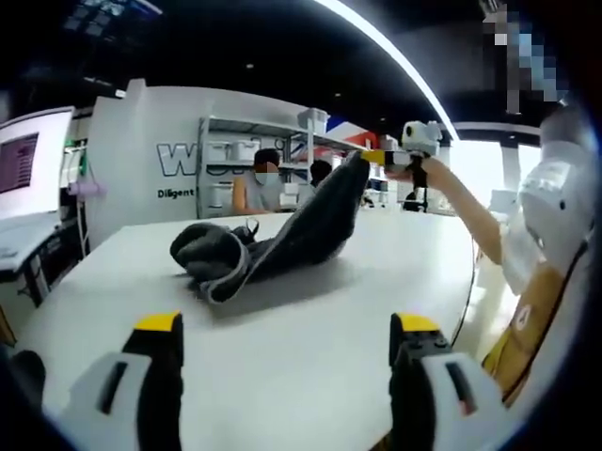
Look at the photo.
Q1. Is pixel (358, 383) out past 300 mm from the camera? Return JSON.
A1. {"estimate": false}

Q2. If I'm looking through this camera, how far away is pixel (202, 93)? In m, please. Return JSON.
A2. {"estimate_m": 2.154}

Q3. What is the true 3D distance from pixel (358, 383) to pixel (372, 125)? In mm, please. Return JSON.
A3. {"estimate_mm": 5384}

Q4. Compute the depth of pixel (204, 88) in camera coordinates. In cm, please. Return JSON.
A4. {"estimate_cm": 215.6}

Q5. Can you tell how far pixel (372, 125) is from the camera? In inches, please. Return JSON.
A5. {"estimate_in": 172.0}

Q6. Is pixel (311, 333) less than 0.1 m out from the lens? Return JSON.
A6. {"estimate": false}

